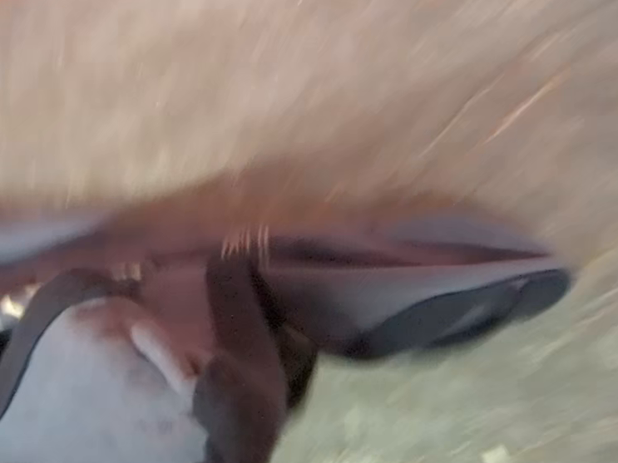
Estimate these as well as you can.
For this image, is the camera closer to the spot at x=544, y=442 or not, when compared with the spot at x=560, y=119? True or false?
True.
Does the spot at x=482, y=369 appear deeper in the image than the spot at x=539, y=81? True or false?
False.
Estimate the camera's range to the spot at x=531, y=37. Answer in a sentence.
The camera is 34.9cm from the spot at x=531, y=37.
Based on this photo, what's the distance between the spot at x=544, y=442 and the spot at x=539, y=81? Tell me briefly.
Approximately 18.0cm.
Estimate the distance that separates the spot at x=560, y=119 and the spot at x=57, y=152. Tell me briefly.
Around 33.1cm.
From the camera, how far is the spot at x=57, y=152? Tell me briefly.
Roughly 39.6cm from the viewpoint.
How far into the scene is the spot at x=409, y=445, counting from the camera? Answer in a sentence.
It's roughly 28.7cm from the lens.
